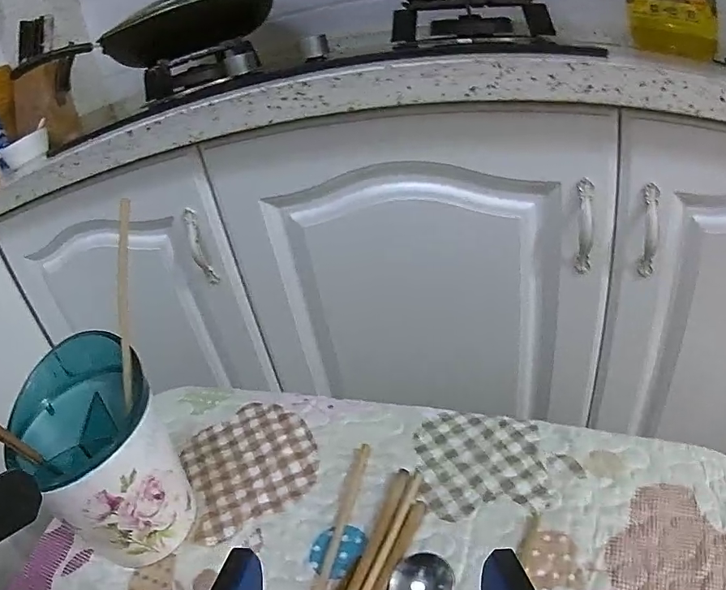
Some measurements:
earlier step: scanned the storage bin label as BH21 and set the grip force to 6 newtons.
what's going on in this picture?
it's a kitchen with pale cabinets and a stove, and in front there's a patterned cloth with wooden sticks, a shiny metal piece and a flowery holder on it.
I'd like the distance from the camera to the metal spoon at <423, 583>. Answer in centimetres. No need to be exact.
25 cm
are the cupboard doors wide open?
no, the cupboard doors are shut.
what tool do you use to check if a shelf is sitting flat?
a spirit level
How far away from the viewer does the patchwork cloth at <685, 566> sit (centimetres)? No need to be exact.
23 cm
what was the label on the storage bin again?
bh21
